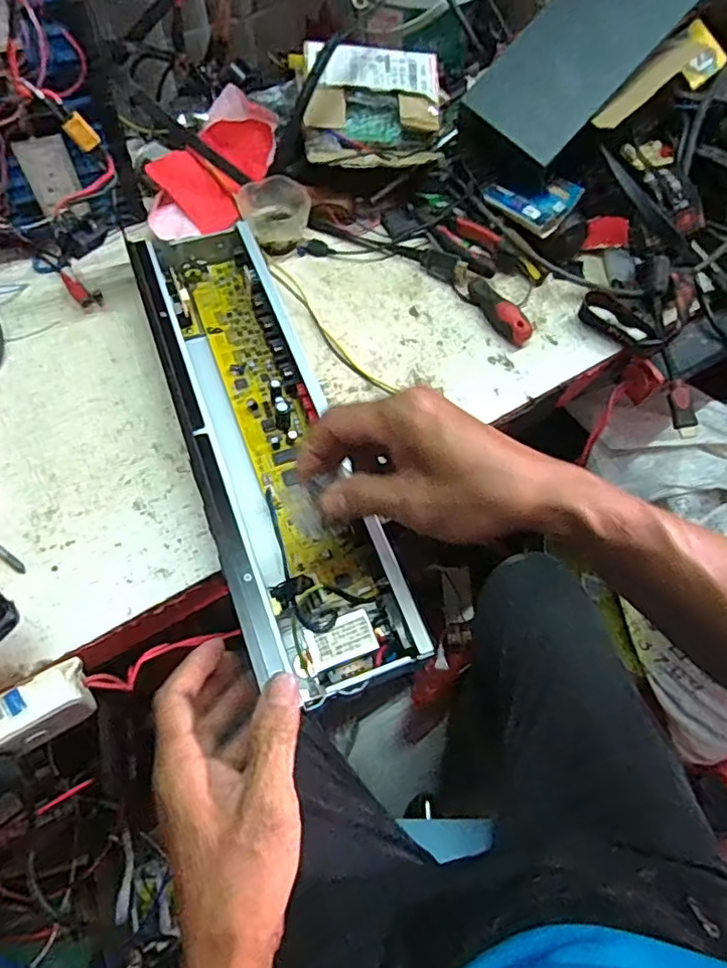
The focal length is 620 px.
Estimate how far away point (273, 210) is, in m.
0.574
